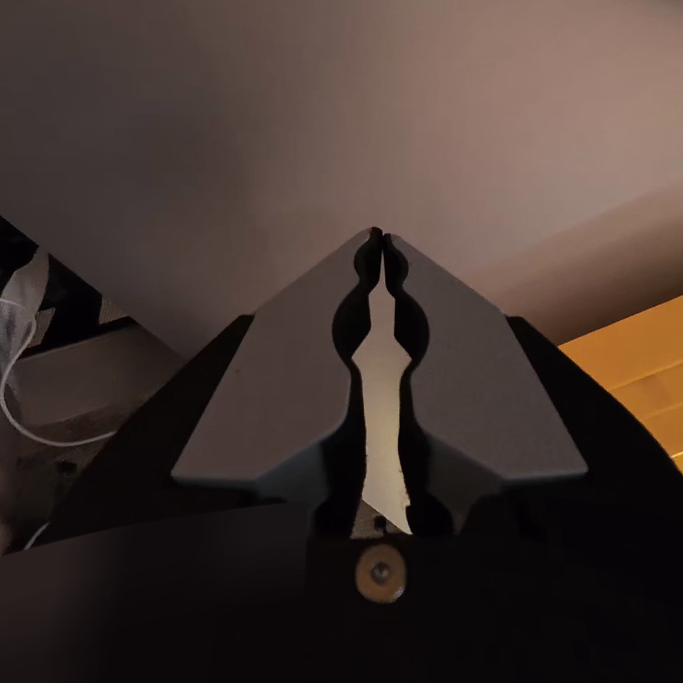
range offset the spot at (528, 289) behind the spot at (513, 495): 0.216 metres
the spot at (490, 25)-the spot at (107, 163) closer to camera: The spot at (490, 25)
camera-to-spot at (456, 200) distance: 0.221 metres
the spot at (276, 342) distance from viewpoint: 0.092 metres
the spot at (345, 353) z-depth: 0.099 metres
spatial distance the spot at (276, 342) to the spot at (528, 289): 0.238 metres
